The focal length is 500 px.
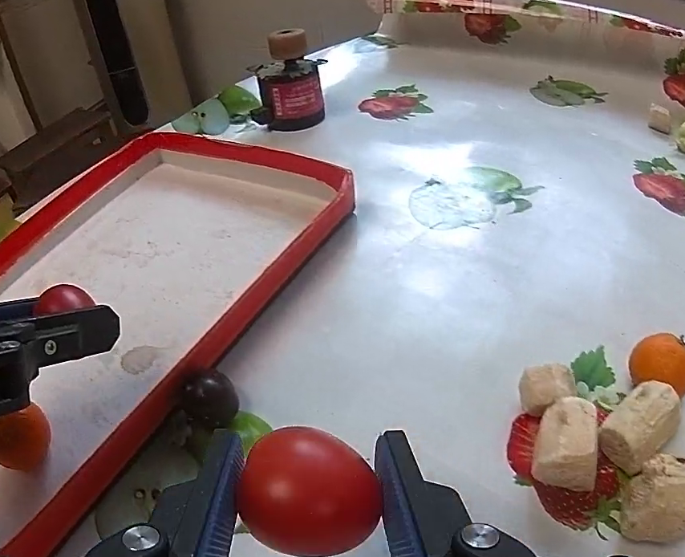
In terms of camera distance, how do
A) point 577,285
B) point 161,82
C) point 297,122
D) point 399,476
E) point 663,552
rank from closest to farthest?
point 399,476, point 663,552, point 577,285, point 297,122, point 161,82

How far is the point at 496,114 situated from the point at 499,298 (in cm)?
24.7

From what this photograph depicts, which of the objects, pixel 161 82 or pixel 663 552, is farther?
pixel 161 82

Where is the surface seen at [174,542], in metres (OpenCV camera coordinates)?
(-0.028, 0.045, 0.072)

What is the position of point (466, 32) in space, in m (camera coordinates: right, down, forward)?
(0.166, -0.325, 0.580)

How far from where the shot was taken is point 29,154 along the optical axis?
1.301m

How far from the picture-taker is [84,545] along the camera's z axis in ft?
0.558

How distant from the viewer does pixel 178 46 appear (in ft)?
6.588

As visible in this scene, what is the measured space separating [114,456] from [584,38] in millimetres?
634

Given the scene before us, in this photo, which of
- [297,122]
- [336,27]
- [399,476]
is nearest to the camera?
[399,476]

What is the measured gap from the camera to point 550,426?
0.175 metres

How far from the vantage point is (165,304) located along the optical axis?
0.274 metres

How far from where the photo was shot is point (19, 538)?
0.468ft

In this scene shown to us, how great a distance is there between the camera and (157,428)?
0.705 ft

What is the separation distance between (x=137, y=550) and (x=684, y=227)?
368mm

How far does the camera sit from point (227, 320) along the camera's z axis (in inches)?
9.00

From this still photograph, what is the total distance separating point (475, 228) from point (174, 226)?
202mm

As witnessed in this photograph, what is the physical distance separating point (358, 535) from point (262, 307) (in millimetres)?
180

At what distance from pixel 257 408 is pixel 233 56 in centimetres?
199.2

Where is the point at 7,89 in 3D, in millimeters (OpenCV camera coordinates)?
(-1362, -822, 1596)

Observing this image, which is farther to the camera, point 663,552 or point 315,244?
point 315,244

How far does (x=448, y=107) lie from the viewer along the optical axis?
44.9 cm
